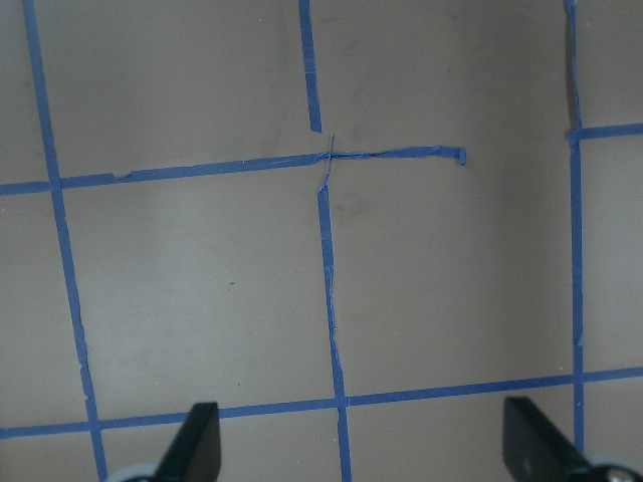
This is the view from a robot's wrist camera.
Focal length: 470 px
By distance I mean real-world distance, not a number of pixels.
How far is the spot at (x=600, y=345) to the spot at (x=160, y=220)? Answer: about 44.5 centimeters
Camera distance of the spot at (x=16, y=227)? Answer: about 43.3 centimeters
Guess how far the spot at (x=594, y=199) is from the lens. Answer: about 44.1 centimeters
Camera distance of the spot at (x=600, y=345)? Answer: about 46.1 centimeters
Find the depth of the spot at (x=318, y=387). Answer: about 46.0 centimeters
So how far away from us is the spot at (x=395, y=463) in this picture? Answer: about 47.3 centimeters
